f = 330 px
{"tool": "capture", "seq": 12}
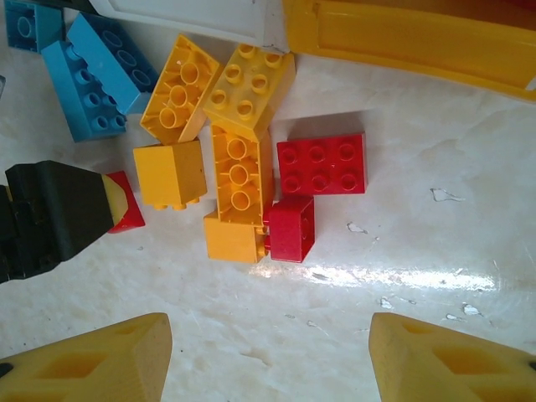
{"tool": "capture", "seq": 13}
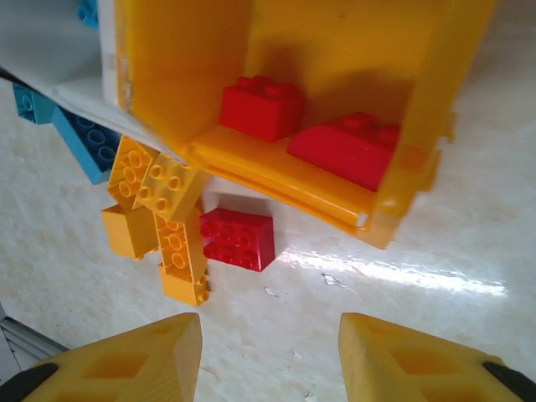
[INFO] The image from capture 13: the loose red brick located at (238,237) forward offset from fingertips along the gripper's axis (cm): 11
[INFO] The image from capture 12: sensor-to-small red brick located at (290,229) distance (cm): 19
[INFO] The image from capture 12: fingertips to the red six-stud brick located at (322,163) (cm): 11
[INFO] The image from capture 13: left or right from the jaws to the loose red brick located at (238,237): left
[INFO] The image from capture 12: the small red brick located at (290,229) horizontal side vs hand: right
